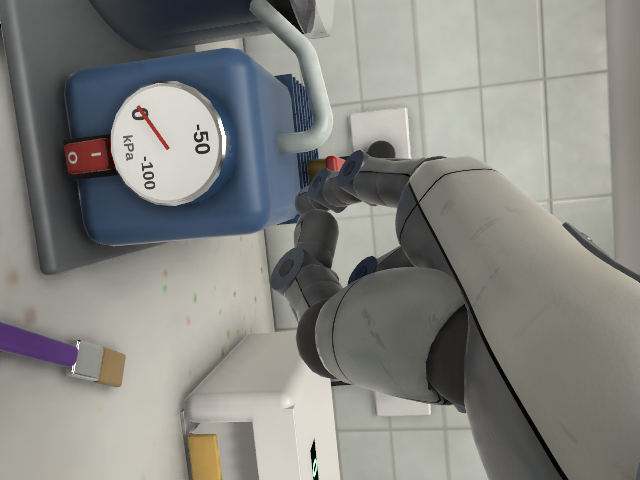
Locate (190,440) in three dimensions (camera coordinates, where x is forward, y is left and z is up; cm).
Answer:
(39.8, 10.4, -16.1)

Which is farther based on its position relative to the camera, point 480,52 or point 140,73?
point 480,52

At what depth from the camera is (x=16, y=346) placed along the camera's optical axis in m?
0.23

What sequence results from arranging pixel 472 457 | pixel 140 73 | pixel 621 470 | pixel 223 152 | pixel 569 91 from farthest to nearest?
1. pixel 472 457
2. pixel 569 91
3. pixel 140 73
4. pixel 223 152
5. pixel 621 470

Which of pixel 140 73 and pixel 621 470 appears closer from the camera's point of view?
pixel 621 470

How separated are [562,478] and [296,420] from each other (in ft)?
1.14

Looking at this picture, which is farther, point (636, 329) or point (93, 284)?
point (93, 284)

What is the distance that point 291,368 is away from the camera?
17.39 inches

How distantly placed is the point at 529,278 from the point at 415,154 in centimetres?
57.8

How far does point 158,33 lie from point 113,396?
0.795 feet

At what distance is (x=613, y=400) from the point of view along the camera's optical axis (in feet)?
0.22

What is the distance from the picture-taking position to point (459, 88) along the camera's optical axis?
628 millimetres

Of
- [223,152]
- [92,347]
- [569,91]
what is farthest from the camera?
[569,91]

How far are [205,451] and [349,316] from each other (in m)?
0.34

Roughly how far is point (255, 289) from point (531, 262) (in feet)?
1.83

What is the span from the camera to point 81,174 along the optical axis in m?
0.27

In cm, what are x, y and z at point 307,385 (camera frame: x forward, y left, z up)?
(44.3, 1.1, -13.0)

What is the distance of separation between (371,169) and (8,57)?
0.657 feet

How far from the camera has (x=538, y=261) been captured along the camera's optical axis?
9.0cm

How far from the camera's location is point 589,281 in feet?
0.27

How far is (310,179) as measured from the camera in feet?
1.27

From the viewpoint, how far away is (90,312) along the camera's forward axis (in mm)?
300

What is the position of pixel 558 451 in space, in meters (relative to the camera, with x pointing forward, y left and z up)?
(0.069, -0.033, -0.029)
